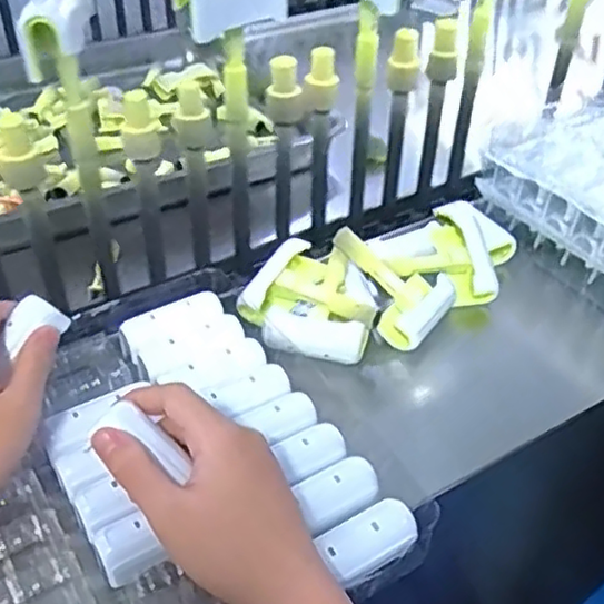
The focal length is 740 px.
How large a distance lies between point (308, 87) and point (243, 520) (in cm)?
33.2

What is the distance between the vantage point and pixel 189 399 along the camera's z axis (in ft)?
1.256

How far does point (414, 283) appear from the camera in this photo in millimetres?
620

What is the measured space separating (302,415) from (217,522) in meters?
0.125

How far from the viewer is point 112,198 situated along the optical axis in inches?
26.20

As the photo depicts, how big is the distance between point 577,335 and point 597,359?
0.087 ft

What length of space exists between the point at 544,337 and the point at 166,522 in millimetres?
428

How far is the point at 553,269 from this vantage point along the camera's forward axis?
0.649 m

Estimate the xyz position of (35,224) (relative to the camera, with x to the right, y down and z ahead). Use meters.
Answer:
(-0.231, -0.067, 0.643)

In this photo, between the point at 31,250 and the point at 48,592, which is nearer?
the point at 48,592

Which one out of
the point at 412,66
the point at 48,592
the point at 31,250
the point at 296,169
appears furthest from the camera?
the point at 296,169

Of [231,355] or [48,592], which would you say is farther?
[231,355]

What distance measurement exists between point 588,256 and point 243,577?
424 mm

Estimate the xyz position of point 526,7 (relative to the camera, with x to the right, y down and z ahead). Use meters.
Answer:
(0.398, -0.521, 1.335)

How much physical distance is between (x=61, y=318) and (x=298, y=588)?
229 mm

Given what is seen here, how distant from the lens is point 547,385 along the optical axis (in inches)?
26.04

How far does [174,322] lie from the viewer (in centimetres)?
52.8

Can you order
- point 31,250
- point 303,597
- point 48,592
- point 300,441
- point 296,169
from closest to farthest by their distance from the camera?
point 303,597 < point 48,592 < point 300,441 < point 31,250 < point 296,169

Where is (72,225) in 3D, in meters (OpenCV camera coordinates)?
(-0.205, -0.068, 0.664)

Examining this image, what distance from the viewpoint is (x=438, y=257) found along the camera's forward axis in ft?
2.018

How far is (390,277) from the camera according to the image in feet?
1.954

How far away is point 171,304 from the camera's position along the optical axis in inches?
21.28

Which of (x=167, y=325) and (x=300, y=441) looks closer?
(x=300, y=441)
